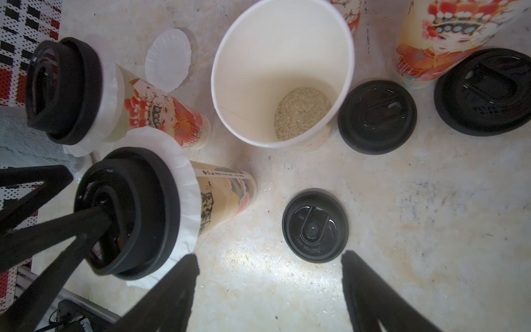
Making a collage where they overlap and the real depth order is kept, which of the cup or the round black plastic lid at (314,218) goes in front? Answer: the cup
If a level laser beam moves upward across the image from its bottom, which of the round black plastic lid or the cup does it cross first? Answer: the round black plastic lid
